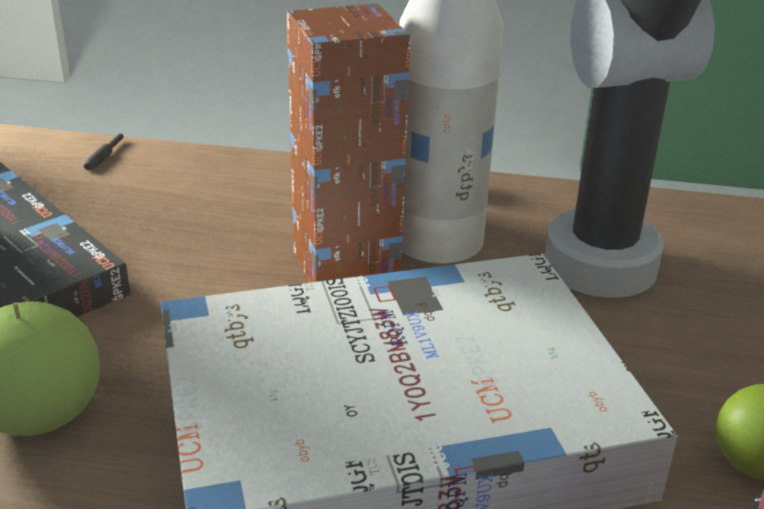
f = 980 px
From the lens, the point at (313, 424) is about 21 in away.
In camera coordinates, the box at (348, 139) has a depth of 27 in.
In camera coordinates, the plug at (102, 153) has a depth of 36 in.
